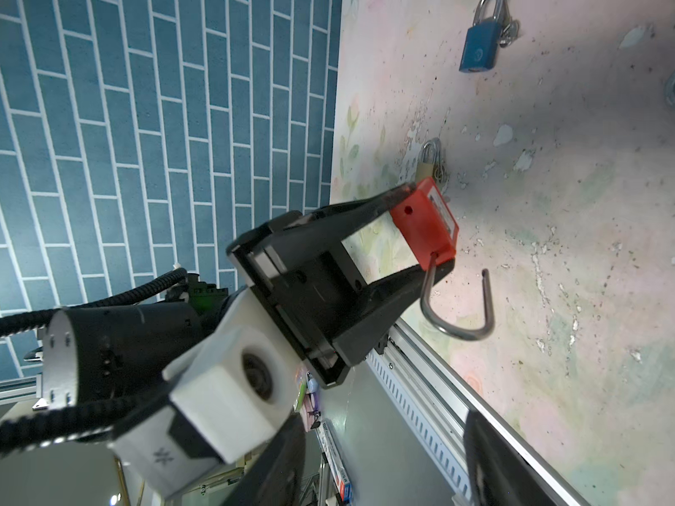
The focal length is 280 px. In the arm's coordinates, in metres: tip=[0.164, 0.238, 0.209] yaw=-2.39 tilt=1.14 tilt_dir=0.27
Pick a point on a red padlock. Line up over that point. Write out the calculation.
Red padlock: pixel (425, 222)
Going straight down, the gripper lands at: (645, 341)
Gap right in the image ~ -0.038 m
Gap up in the image ~ 0.069 m
Image right, in the arm's axes = (cos(yaw), sin(yaw)) = (cos(-2.39), sin(-2.39)) = (-0.731, -0.683)
Image up, in the arm's axes = (-sin(yaw), cos(yaw)) = (0.683, -0.731)
Move = gap right * image right + gap up * image up = -0.038 * (-0.731, -0.683) + 0.069 * (0.683, -0.731) = (0.075, -0.024) m
Target = tip + move = (0.164, 0.238) + (0.075, -0.024) = (0.239, 0.214) m
Distance to move = sqrt(0.075**2 + (-0.024)**2) = 0.079 m
Lined up to begin with (within 0.02 m)? 0.079 >= 0.02, so no
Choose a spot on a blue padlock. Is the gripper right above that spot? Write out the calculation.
Blue padlock: pixel (490, 32)
Going straight down, the gripper lands at: (645, 341)
Gap right in the image ~ -0.109 m
Gap up in the image ~ 0.246 m
Image right, in the arm's axes = (cos(yaw), sin(yaw)) = (cos(-2.39), sin(-2.39)) = (-0.731, -0.683)
Image up, in the arm's axes = (-sin(yaw), cos(yaw)) = (0.683, -0.731)
Move = gap right * image right + gap up * image up = -0.109 * (-0.731, -0.683) + 0.246 * (0.683, -0.731) = (0.248, -0.105) m
Target = tip + move = (0.164, 0.238) + (0.248, -0.105) = (0.412, 0.133) m
Distance to move = sqrt(0.248**2 + (-0.105)**2) = 0.269 m
Lined up (within 0.02 m)? 0.269 >= 0.02, so no
